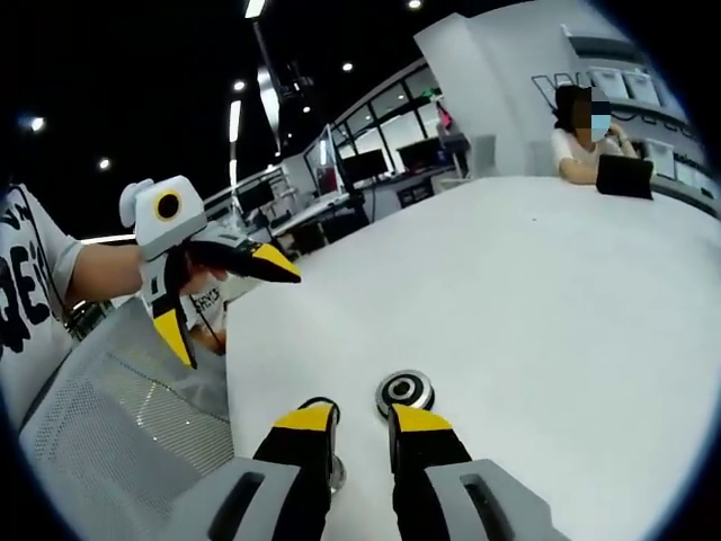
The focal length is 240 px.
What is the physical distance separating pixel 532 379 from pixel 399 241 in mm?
412

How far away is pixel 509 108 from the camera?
1.365m

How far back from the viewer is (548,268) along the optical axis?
9.55 inches

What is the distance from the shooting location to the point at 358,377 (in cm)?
21.4

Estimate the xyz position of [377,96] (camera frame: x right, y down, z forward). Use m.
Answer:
(0.247, -3.117, 2.955)

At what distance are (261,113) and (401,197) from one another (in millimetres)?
2567

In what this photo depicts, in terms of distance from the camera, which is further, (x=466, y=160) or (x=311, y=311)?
(x=466, y=160)

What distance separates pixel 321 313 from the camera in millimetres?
346

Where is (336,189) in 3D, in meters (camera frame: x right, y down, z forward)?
(-0.082, -0.303, 0.691)

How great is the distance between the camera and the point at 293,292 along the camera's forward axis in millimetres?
468

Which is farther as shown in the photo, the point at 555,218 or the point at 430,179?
the point at 430,179

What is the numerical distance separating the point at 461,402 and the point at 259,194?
11.519 feet

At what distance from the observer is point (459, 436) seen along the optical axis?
0.130m

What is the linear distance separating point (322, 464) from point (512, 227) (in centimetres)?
47.4

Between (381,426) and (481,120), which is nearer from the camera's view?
(381,426)

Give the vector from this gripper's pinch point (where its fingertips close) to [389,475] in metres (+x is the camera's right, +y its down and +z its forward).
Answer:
(0.013, 0.062, -0.004)

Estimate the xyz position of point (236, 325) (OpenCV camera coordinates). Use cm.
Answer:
(-25.3, 7.5, 42.6)

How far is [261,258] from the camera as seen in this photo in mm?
187

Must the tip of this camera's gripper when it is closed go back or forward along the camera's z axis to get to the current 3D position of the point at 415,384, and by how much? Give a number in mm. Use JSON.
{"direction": "forward", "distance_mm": 35}

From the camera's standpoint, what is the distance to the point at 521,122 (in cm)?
137.2

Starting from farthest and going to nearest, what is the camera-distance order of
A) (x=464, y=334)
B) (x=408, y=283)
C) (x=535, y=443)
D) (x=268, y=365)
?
1. (x=408, y=283)
2. (x=268, y=365)
3. (x=464, y=334)
4. (x=535, y=443)

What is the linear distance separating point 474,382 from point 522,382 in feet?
0.130

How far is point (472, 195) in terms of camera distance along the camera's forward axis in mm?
686

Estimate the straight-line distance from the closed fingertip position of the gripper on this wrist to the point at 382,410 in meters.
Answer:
0.043

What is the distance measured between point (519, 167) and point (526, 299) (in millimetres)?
2189

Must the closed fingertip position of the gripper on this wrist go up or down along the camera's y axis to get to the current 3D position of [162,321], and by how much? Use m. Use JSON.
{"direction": "up", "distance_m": 0.038}

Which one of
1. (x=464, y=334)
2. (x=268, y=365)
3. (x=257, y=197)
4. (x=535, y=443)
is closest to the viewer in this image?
(x=535, y=443)
